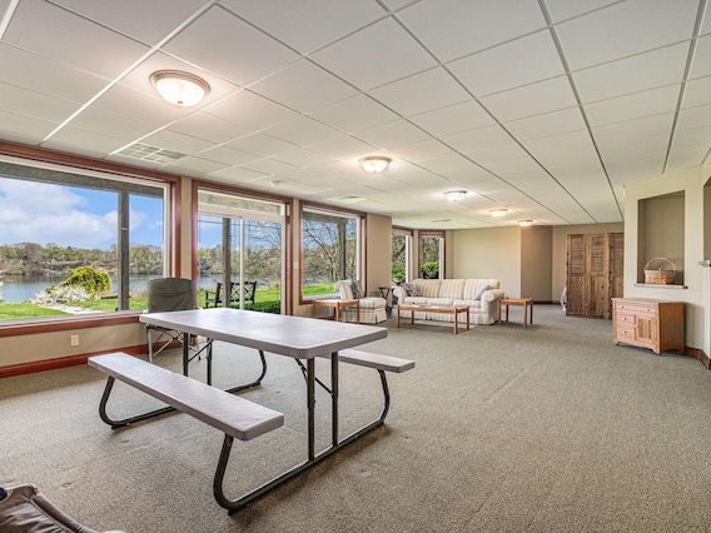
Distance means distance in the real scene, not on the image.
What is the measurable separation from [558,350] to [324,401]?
3724mm

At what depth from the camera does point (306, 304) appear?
738 cm

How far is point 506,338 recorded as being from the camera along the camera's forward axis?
625 centimetres

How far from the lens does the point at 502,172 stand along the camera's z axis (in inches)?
203

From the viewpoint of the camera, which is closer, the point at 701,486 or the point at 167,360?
the point at 701,486

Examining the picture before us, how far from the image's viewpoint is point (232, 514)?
180 centimetres

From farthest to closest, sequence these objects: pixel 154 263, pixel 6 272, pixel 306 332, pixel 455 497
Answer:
pixel 154 263, pixel 6 272, pixel 306 332, pixel 455 497

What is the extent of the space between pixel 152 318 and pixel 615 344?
625 centimetres

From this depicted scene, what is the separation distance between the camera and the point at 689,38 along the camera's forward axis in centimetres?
215

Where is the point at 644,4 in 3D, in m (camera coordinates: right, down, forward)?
(1.39, -1.26, 1.87)

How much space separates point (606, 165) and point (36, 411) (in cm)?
649

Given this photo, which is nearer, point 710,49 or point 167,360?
point 710,49

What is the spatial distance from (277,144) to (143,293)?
2.96 meters

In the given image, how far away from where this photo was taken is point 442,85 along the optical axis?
2697 mm

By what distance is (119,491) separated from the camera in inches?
77.1

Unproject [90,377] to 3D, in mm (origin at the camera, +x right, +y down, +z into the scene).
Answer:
(-2805, 1173, 3953)

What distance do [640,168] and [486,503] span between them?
16.2 ft

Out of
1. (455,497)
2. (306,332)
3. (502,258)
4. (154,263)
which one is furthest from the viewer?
(502,258)

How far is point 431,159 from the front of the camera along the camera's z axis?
457 cm

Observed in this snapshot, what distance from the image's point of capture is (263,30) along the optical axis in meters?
2.05

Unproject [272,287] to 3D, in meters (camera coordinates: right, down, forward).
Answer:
(-1.52, 0.38, 6.90)

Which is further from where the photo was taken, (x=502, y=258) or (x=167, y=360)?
(x=502, y=258)

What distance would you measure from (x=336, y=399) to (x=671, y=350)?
5.28 metres
